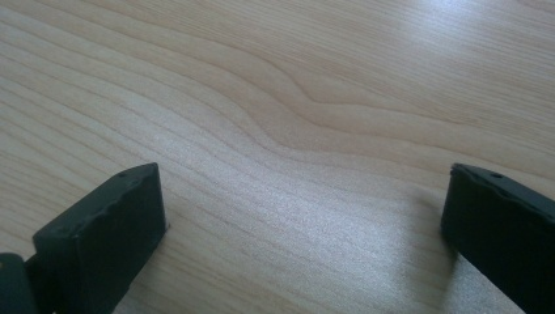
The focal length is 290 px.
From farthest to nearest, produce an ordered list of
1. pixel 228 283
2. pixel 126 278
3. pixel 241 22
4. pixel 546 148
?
pixel 241 22, pixel 546 148, pixel 228 283, pixel 126 278

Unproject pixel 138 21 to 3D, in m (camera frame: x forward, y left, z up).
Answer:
(0.142, 0.070, 0.068)

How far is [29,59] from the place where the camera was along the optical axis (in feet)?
0.430

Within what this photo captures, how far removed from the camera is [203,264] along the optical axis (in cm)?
9.2

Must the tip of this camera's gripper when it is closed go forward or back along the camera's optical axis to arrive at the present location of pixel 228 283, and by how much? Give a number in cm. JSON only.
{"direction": "back", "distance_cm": 2.2}

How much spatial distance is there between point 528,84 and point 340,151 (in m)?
0.091

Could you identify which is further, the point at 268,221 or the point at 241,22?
the point at 241,22

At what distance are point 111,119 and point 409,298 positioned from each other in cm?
12.7

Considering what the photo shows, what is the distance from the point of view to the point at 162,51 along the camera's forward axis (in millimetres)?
133

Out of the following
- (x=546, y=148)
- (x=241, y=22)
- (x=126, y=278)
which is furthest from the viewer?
(x=241, y=22)

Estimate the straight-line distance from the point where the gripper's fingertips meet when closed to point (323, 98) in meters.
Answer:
0.034

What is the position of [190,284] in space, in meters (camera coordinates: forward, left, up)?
(0.090, 0.027, -0.041)

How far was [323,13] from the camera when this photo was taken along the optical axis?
0.473 feet

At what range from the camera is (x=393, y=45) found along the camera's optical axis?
0.134 m

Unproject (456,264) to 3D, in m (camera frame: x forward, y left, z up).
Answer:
(0.092, -0.058, -0.035)

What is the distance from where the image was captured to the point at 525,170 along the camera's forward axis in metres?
0.106

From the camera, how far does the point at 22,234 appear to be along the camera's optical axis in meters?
0.096

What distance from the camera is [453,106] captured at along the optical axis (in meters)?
0.119

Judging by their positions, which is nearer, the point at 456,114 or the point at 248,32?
the point at 456,114

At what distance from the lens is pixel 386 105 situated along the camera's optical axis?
0.119 meters

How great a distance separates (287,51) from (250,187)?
0.225 feet

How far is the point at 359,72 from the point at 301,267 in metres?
0.086

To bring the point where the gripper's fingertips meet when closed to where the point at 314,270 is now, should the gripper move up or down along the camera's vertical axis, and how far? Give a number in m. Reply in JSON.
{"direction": "down", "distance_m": 0.030}

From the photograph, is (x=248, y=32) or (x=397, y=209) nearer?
(x=397, y=209)

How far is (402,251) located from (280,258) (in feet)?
0.132

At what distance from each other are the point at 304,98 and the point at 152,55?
0.243 feet

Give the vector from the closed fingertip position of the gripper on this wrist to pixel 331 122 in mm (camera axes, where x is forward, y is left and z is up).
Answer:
(3, -13, 20)
